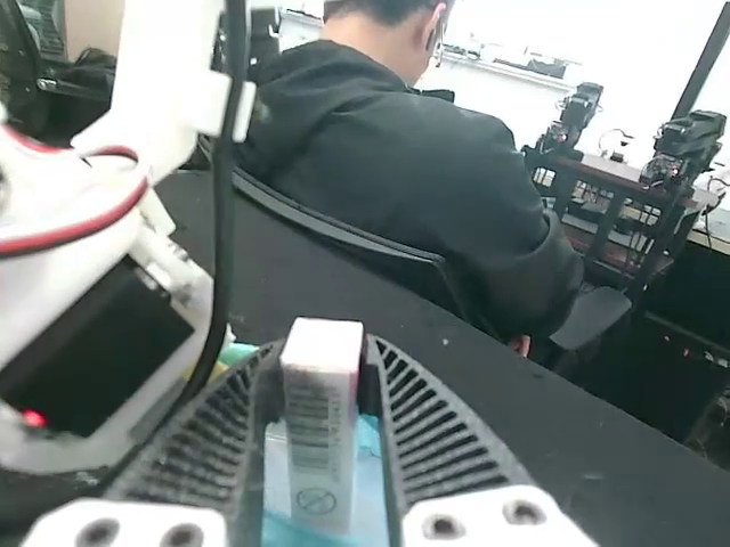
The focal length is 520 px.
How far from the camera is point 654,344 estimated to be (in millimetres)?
1190

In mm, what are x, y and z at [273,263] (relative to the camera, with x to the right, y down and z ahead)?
(-78, -4, 470)

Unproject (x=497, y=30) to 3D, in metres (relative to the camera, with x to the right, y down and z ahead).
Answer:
(0.447, -0.766, 1.666)

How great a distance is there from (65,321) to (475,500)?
80 mm

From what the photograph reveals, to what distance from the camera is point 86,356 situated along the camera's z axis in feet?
0.34

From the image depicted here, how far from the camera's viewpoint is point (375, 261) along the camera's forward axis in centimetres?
50.6

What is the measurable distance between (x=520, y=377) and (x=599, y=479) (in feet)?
0.30

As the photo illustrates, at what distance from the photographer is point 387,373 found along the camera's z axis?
11.4 cm

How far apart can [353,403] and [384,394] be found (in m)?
0.02

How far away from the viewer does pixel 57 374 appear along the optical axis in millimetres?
100

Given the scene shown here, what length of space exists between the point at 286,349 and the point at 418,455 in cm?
4.4

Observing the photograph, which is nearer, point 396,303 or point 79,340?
point 79,340

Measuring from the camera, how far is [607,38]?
4.981ft

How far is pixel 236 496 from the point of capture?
0.08m

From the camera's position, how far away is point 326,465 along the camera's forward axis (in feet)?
0.44

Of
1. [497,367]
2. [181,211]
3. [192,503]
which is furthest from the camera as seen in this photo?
[181,211]

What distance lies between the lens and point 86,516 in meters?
0.07

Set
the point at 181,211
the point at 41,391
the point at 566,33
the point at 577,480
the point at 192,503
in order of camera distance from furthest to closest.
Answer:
the point at 566,33 → the point at 181,211 → the point at 577,480 → the point at 41,391 → the point at 192,503

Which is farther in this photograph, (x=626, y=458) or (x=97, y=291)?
(x=626, y=458)

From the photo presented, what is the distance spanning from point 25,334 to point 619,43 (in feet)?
5.78

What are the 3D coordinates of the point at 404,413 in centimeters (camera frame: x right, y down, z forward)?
(0.9, 2.8, 10.1)

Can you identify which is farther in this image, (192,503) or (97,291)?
(97,291)

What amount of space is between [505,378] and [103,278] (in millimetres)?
349
